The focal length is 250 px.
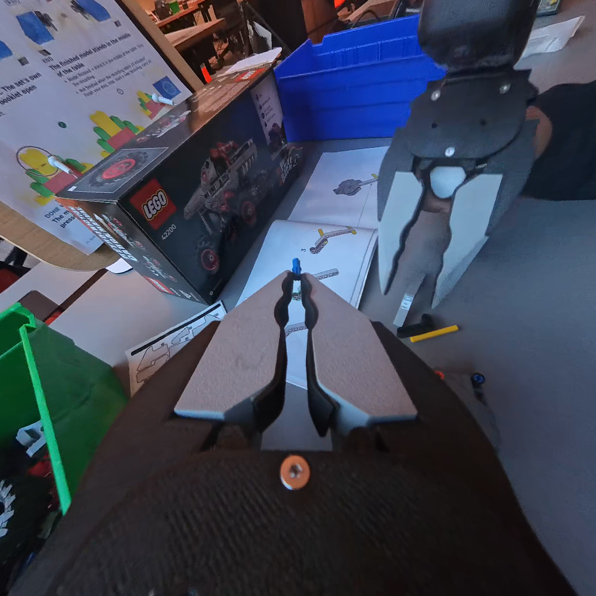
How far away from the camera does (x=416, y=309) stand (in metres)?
0.23

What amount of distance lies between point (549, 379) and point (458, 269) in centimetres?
9.9

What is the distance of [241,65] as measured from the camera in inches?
13.22

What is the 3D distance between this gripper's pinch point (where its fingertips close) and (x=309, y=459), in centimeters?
11.1

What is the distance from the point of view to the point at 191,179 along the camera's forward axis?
0.762 feet

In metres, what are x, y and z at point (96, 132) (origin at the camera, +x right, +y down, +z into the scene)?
(-0.232, -0.191, 0.289)

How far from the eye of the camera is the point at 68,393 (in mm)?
168

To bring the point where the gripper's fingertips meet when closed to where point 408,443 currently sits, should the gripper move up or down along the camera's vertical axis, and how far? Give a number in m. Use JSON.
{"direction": "down", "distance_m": 0.049}

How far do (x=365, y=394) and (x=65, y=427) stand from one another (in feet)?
0.56

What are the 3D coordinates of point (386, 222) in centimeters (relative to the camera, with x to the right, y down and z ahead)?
(7.5, -6.3, 21.1)

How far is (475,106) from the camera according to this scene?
16.9 centimetres

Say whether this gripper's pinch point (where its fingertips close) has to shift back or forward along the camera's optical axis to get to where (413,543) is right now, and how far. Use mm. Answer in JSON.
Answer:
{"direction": "back", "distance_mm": 111}

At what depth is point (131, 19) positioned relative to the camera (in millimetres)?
327

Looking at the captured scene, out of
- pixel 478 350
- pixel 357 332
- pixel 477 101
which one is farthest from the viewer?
pixel 478 350

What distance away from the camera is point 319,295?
0.11 meters

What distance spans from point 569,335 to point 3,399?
47.2 cm

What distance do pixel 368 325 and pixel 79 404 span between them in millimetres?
199

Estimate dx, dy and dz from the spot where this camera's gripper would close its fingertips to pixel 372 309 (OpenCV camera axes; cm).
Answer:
(7.2, 2.6, 9.1)

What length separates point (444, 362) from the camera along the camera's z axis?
0.659 feet

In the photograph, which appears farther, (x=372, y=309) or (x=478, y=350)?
(x=372, y=309)

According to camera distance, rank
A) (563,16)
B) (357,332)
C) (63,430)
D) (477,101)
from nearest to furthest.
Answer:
(357,332) < (63,430) < (477,101) < (563,16)

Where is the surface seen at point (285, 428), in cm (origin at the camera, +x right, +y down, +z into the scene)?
(-1.0, 10.5, 20.0)

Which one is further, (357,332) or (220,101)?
(220,101)

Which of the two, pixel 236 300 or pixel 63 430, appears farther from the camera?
pixel 236 300

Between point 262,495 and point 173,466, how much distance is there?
0.76 inches

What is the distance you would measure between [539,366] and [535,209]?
180 mm

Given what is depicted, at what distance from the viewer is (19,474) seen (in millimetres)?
205
